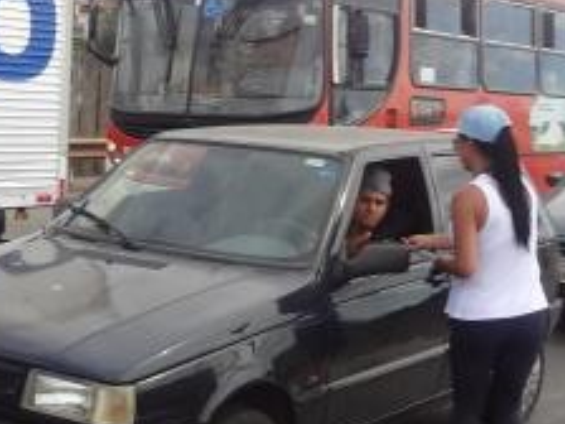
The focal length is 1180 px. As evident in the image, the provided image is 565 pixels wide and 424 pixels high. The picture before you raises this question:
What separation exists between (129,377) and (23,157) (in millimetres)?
4719

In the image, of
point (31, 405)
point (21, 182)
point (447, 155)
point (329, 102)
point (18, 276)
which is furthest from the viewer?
point (329, 102)

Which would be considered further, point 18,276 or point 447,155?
point 447,155

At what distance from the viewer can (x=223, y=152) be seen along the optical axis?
18.1 feet

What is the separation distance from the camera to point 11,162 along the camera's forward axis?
820cm

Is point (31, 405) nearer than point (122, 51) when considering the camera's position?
Yes

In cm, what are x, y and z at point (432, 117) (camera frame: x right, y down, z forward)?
(148, -94, 1198)

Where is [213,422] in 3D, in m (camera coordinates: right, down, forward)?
(-0.25, 0.76, 4.23)

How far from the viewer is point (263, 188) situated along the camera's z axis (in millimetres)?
5260

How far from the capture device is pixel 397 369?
5.33 meters

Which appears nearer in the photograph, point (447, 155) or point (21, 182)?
point (447, 155)

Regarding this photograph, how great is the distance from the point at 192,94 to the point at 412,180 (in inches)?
215

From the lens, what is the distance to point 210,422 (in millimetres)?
4195

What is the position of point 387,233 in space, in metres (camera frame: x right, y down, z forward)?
(0.49, 0.10, 5.65)

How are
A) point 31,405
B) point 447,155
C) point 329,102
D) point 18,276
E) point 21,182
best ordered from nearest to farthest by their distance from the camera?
point 31,405 → point 18,276 → point 447,155 → point 21,182 → point 329,102

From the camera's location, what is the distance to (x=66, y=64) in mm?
8551

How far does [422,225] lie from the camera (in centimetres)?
570

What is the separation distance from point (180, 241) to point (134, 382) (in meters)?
1.28

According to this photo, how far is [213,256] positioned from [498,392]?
1288 millimetres

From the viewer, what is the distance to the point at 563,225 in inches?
369

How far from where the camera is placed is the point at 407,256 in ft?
16.0

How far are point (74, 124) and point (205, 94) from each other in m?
11.3

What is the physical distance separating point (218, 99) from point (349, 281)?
603cm
